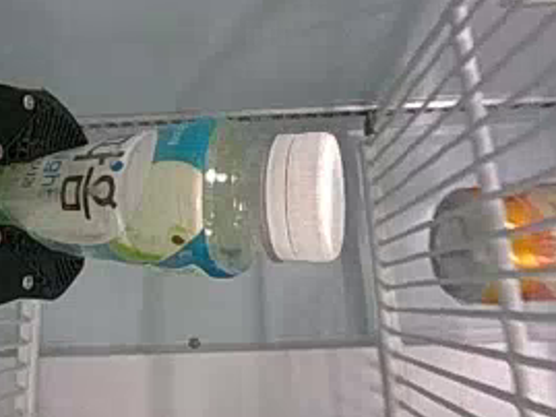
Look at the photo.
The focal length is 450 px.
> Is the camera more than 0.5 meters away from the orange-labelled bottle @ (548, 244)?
No.
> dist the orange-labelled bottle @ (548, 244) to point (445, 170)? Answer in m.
0.184 meters.
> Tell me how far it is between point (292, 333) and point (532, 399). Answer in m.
0.212 meters.
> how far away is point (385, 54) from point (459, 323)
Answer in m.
0.227 meters.
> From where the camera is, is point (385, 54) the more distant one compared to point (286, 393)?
No.
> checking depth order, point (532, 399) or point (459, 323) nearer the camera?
Point (532, 399).
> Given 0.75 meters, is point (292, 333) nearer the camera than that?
Yes.
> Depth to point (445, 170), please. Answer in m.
0.400 meters.
